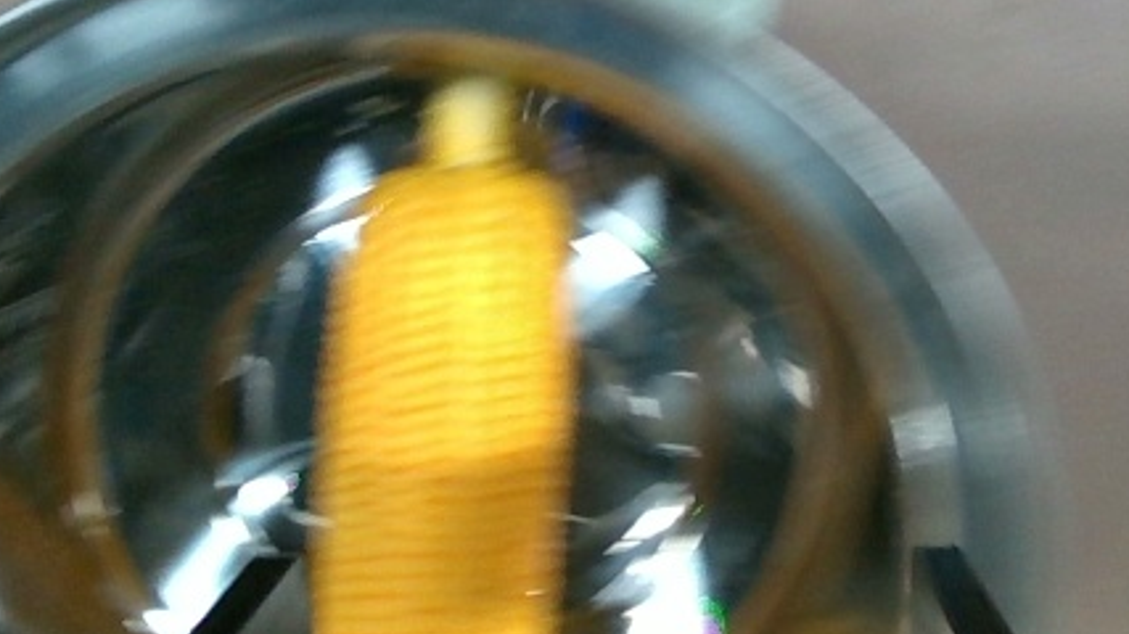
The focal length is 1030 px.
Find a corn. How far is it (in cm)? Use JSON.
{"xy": [445, 423], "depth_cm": 18.1}
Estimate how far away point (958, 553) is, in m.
0.143
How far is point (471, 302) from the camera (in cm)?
18.3
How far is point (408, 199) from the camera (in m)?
0.187
